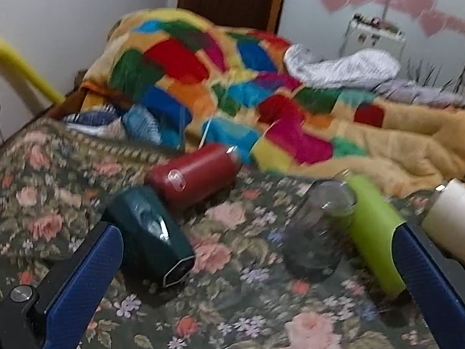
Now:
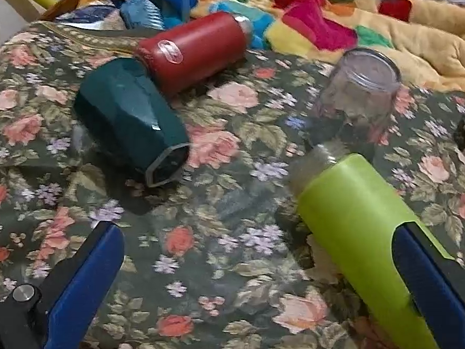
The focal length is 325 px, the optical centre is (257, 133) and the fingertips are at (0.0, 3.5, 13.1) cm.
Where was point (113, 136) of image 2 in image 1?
[136, 249]
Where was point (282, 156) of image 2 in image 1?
[265, 263]
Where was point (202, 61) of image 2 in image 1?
[200, 188]
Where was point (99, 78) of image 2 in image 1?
[123, 201]
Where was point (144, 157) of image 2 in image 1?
[161, 267]
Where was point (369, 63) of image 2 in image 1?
[332, 193]
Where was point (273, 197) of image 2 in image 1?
[258, 295]
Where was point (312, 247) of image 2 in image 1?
[289, 332]
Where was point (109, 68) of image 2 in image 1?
[131, 194]
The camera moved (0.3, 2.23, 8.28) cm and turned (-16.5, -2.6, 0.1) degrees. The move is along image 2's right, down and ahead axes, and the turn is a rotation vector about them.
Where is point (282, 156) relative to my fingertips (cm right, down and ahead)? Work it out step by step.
Match in image 1: (265, 263)
Lens distortion: small
Without the rotation = (265, 263) rotated by (16.5, 2.6, -0.1) degrees = (279, 163)
Shift in y = 163 - 156 = 7 px, too small to triangulate
Depth by eye ≈ 28.1 cm
Right of the camera = (x - centre x) × depth / focal length = (282 - 257) × 28.1 / 325 = 2.2 cm
Down from the camera = (y - centre y) × depth / focal length = (156 - 133) × 28.1 / 325 = 2.0 cm
Offset = (right, down, depth) - fingertips = (2.2, 2.0, 28.1) - (0.0, 3.5, 13.1) = (2.2, -1.5, 15.0) cm
Between the fingers? no
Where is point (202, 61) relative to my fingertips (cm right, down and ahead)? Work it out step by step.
Match in image 1: (200, 188)
Lens distortion: too large to triangulate
Depth by eye ≈ 29.8 cm
Right of the camera ≈ -5.2 cm
Down from the camera ≈ -6.7 cm
Offset = (right, down, depth) - fingertips = (-5.2, -6.7, 29.8) - (0.0, 3.5, 13.1) = (-5.2, -10.2, 16.7) cm
Between the fingers? no
